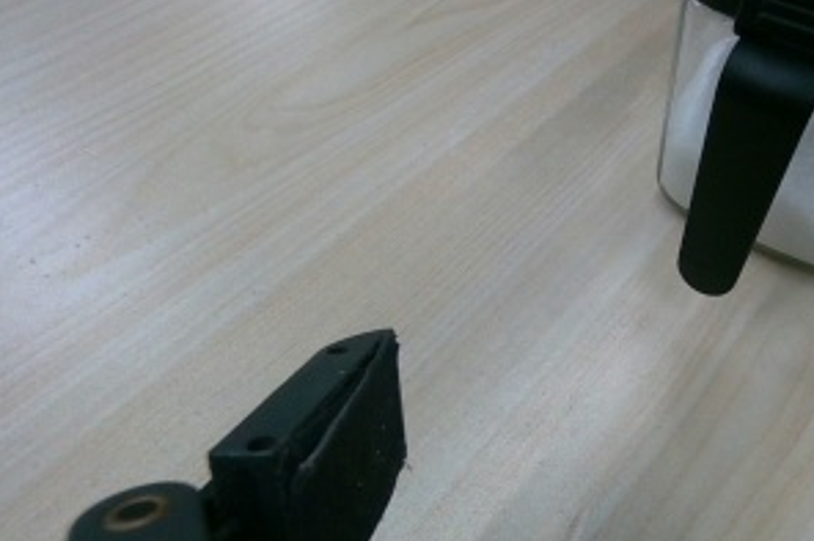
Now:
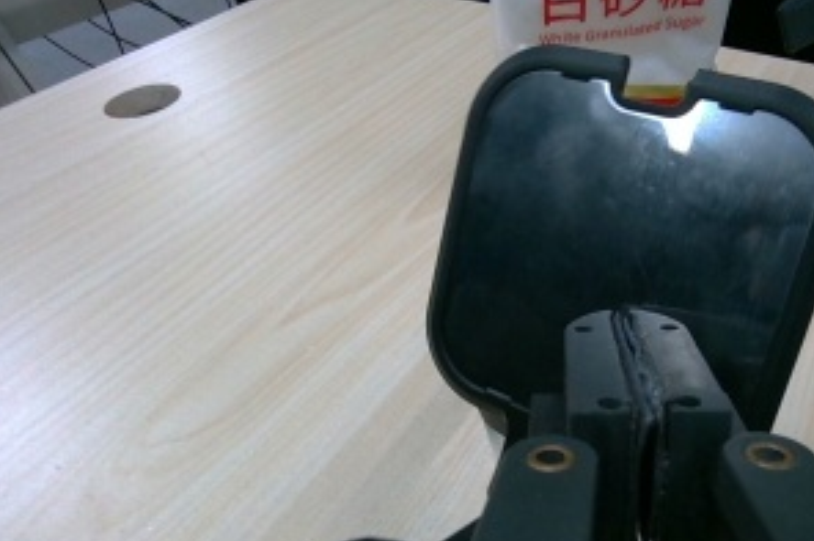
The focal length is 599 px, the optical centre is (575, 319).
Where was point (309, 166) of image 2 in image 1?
out of view
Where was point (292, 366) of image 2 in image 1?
[422, 61]
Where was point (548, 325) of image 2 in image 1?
out of view
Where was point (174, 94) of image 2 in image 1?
out of view
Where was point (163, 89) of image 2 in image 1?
out of view
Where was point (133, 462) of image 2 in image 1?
[262, 121]
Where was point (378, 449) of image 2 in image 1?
[515, 134]
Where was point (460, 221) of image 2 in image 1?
moved
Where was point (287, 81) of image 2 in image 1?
out of view
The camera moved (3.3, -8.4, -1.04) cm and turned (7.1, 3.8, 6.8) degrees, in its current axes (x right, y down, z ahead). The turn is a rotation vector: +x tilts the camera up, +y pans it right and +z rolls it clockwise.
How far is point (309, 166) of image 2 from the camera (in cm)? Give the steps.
Match in image 1: out of view, so can't triangulate
Depth: about 35.0 cm
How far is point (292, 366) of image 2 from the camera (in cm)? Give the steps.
Match in image 1: (422, 61)
Lens distortion: small
Without the rotation = (422, 61) rotated by (-7.1, -3.8, -6.8) degrees = (362, 162)
Shift in y = 162 - 366 = -204 px
Pixels from centre = 162 - 319 = -157 px
Depth = (focal length * move down - pixels from centre * move ahead) / shift = (599 * (-8.4) - (-157) * (-1.04)) / (-204) = (-5031.6 - 163.28) / (-204) = -5194.88 / (-204) = 25.5 cm
